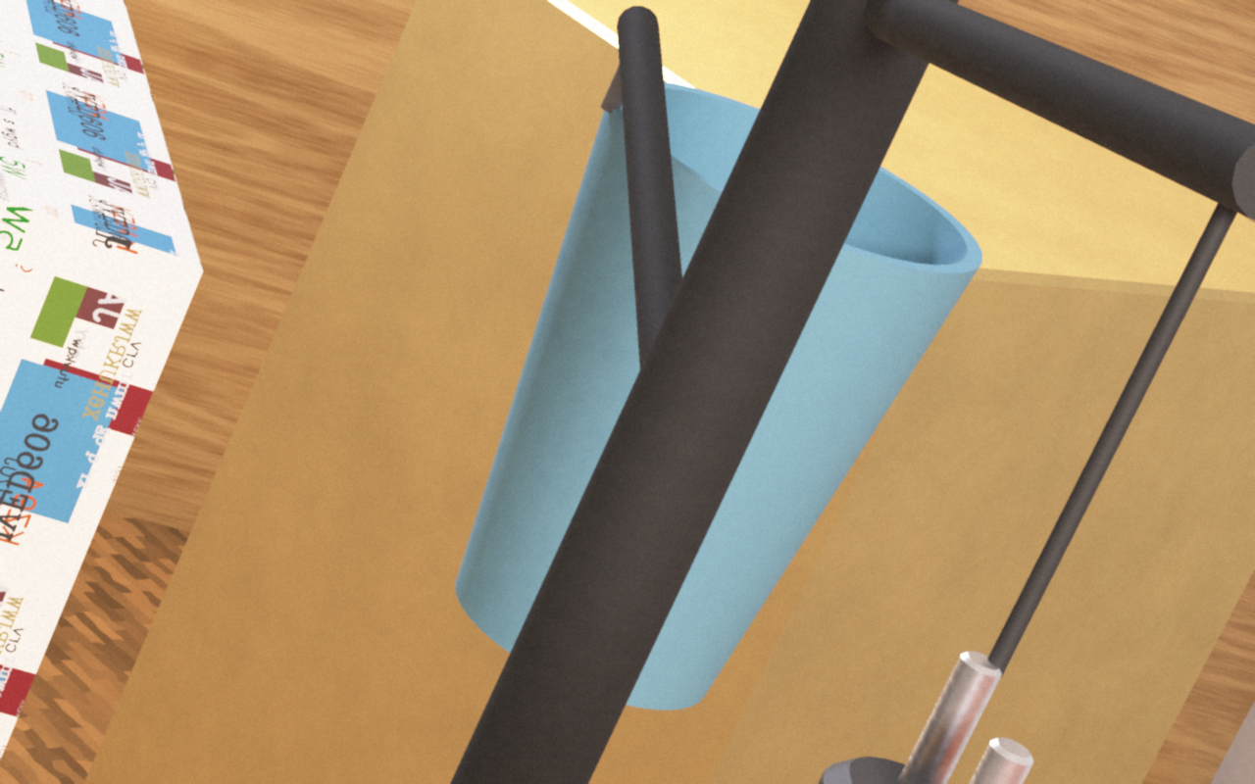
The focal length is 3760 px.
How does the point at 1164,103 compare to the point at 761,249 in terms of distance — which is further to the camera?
the point at 761,249

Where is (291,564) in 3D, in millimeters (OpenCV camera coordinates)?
(-167, 86, 1867)

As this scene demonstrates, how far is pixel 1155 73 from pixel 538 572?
319.0 centimetres

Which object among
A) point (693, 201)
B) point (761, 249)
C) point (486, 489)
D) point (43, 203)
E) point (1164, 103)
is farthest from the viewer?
point (486, 489)

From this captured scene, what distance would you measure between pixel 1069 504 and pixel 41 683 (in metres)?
2.977

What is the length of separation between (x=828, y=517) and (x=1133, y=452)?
0.216 m

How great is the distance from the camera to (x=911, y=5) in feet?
1.538

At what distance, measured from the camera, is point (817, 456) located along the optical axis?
25.80 inches

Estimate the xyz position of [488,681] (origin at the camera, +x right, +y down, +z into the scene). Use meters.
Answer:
(-0.066, 0.137, 1.781)

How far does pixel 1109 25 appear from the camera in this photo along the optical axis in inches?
147.60

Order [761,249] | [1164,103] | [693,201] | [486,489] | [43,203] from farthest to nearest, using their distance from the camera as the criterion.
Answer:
[486,489] → [693,201] → [43,203] → [761,249] → [1164,103]

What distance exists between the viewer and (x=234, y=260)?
3592mm

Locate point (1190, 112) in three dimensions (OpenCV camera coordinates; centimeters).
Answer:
(5.4, -2.7, 35.9)

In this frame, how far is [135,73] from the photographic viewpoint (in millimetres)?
677

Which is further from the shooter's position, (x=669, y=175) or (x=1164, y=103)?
(x=669, y=175)

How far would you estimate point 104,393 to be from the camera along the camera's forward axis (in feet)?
1.979

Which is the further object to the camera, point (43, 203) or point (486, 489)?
point (486, 489)

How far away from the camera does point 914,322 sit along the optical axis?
64.8 cm

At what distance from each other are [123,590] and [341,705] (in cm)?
170.8

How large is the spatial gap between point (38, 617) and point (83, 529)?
0.057 ft

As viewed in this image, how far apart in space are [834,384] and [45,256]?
0.459ft

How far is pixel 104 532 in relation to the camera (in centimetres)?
361.9

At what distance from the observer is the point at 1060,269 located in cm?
169.2
